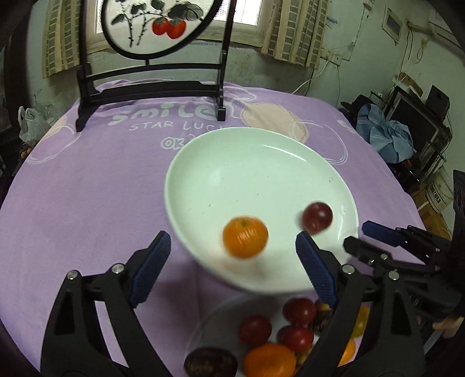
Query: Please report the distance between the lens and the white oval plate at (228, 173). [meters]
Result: 0.250 m
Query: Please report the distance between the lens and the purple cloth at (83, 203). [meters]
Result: 0.175 m
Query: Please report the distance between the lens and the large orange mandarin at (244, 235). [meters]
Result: 0.155 m
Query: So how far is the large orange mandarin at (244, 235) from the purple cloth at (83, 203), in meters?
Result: 0.211 m
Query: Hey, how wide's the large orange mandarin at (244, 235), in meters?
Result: 0.042 m
